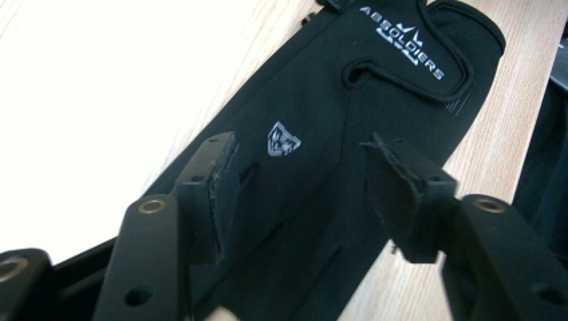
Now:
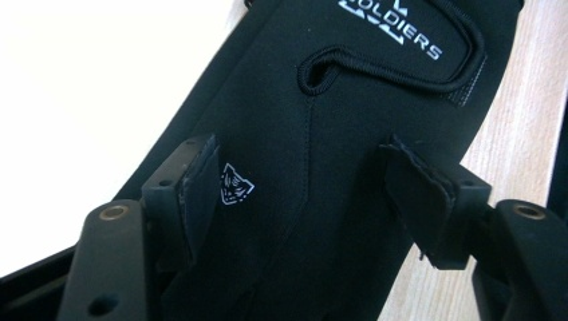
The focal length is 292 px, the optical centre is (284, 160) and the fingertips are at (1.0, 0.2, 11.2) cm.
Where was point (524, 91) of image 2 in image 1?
[501, 119]
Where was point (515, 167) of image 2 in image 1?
[489, 174]
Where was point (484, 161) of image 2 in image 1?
[466, 166]
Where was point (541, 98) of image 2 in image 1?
[514, 125]
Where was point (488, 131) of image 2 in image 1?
[471, 144]
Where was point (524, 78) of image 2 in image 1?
[502, 109]
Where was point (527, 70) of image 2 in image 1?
[505, 103]
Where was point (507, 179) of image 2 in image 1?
[482, 183]
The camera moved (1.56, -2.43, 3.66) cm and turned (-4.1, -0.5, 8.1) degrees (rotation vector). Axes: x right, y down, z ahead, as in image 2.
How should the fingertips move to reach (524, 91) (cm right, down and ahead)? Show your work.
In image 1: (501, 119)
Lens distortion: small
Corrected for the turn = (501, 119) rotated by (4.1, 0.5, -8.1) degrees = (499, 66)
Shift in x = 499 - 524 = -25 px
Pixels from centre = 499 - 284 = 215 px
Depth = (focal length * move right - pixels from centre * move ahead) / shift = (292 * 1.56 - 215 * 3.66) / (-25) = (455.52 - 786.9) / (-25) = -331.38 / (-25) = 13.3 cm
Right of the camera ~ 11.1 cm
Down from the camera ~ -3.2 cm
From the fingertips = (right, down, depth) - fingertips = (11.1, -3.2, 13.3) - (1.0, 0.2, 11.2) = (10.1, -3.4, 2.1) cm
Between the fingers? no
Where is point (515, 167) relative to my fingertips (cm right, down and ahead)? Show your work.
In image 1: (489, 174)
Lens distortion: small
Corrected for the turn = (489, 174) rotated by (4.1, 0.5, -8.1) degrees = (492, 124)
Shift in y = 124 - 167 = -43 px
Pixels from centre = 124 - 160 = -36 px
Depth = (focal length * move down - pixels from centre * move ahead) / shift = (292 * (-2.43) - (-36) * 3.66) / (-43) = (-709.56 - (-131.76)) / (-43) = -577.8 / (-43) = 13.4 cm
Right of the camera = (x - centre x) * depth / focal length = (515 - 284) * 13.4 / 292 = 10.6 cm
Down from the camera = (y - centre y) * depth / focal length = (167 - 160) * 13.4 / 292 = 0.3 cm
From the fingertips = (right, down, depth) - fingertips = (10.6, 0.3, 13.4) - (1.0, 0.2, 11.2) = (9.6, 0.1, 2.2) cm
Between the fingers? no
